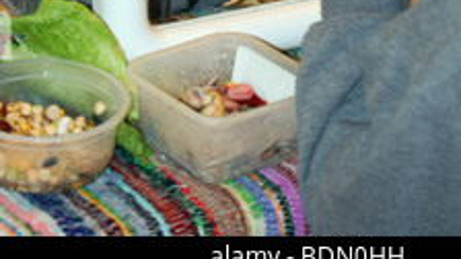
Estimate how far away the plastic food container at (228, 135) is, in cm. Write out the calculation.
Opposite edges: (128, 70), (298, 70)
True size ≈ 13.9 cm
Size in the image = 298 - 128 = 170 px
Focal length ≈ 2660 px
Distance from the camera = focal length × true size / size in the image = 2660 × 13.9 / 170 = 217.5 cm
